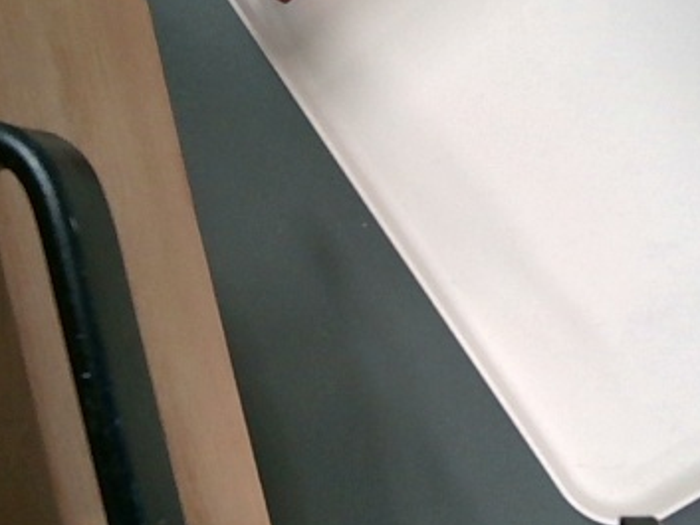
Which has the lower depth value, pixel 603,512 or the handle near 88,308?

handle near 88,308

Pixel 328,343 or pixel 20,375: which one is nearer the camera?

pixel 20,375

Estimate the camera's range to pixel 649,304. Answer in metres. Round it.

0.35

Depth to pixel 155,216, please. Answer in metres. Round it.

0.23

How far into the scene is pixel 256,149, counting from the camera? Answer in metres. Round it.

0.42

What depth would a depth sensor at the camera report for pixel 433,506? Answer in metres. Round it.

0.40

